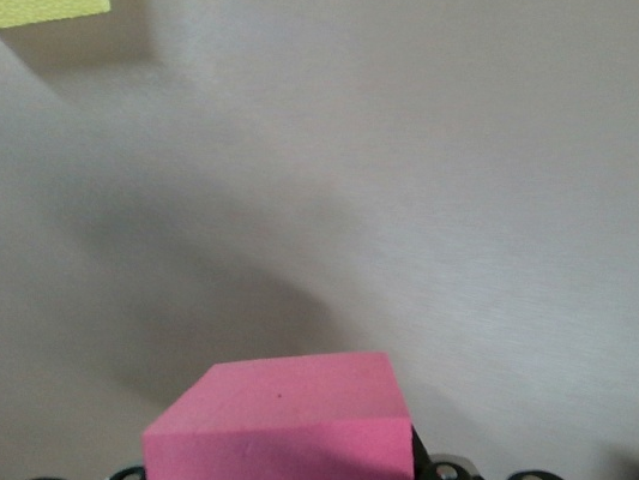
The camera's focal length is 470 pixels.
The pink block @ (282, 445) sits 10.0 cm from the camera.
Seen from the camera, the surface at (192, 103) lies at a depth of 22.2 cm.
The surface at (627, 29) appears at a camera distance of 21.4 cm.
